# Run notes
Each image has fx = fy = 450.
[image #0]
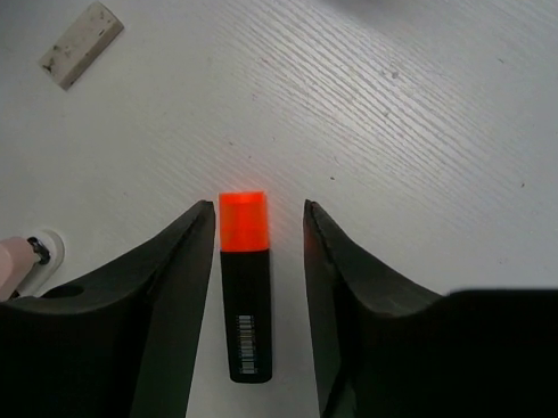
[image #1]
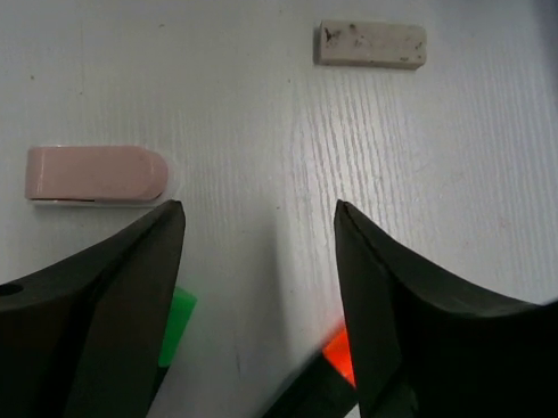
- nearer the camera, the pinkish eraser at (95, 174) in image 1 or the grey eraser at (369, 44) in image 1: the pinkish eraser
